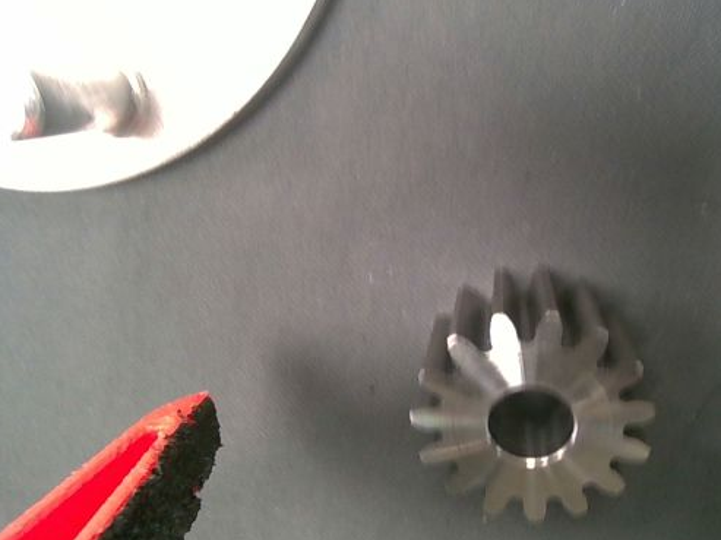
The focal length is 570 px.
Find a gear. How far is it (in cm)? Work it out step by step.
Pixel: (531, 414)
Edge pixels: (419, 380), (653, 410)
Span in pixels = √((653 − 419)² + (410 − 380)²) = 236 px
Real span ≈ 4.2 cm
Depth = focal length × real span ÷ span in pixels = 570 × 4.2 ÷ 236 = 10.1 cm
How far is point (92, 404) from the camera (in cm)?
13.4
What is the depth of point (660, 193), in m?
0.105
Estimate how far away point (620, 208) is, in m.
0.107
